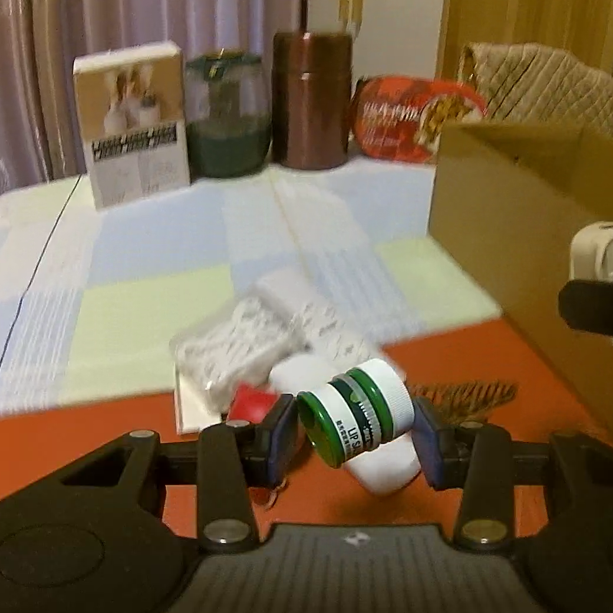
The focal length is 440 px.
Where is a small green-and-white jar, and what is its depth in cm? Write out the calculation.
Position in the image: (356, 419)
Edge pixels: (308, 435), (406, 388)
Size in the image = sqrt((406 - 308)^2 + (435 - 388)^2) = 109 px
Real size: about 3.4 cm
Depth = focal length * real size / size in the image = 440 * 3.4 / 109 = 13.7 cm
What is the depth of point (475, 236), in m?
0.38
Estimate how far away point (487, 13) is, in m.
0.62
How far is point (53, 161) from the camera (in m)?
1.09
